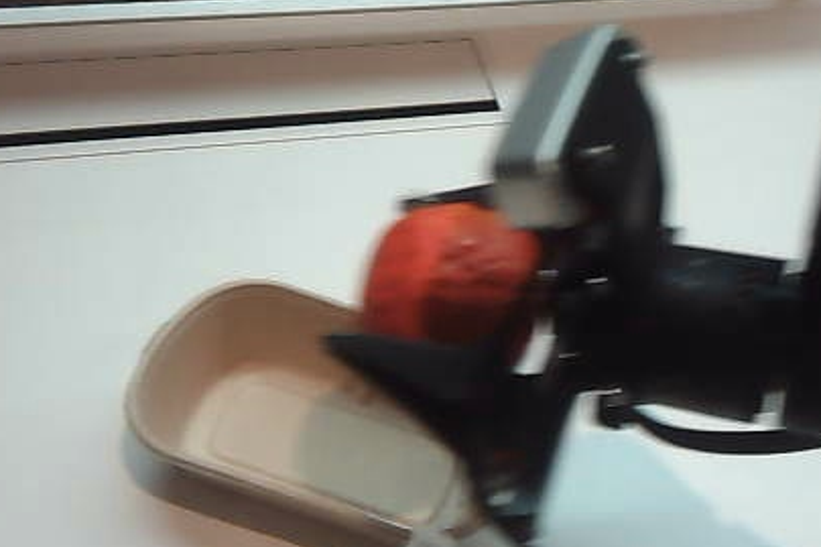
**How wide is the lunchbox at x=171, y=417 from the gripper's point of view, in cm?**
16.4

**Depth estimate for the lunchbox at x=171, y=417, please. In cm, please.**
46.3

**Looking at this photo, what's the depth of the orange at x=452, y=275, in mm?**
323

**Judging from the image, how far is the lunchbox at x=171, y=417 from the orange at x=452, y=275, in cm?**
21.3

